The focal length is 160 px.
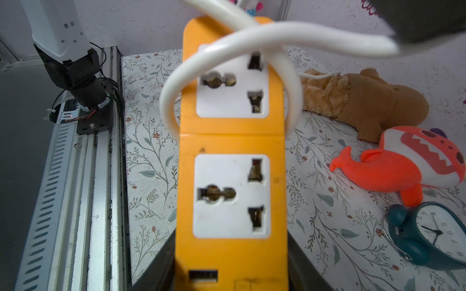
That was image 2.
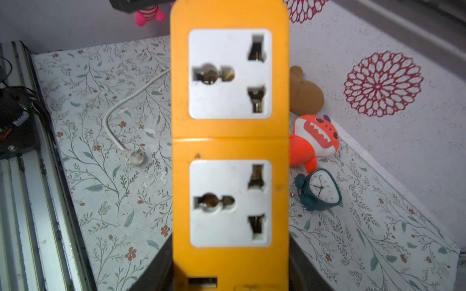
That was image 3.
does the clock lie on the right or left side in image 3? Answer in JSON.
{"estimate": "right"}

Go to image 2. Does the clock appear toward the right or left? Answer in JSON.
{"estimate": "right"}

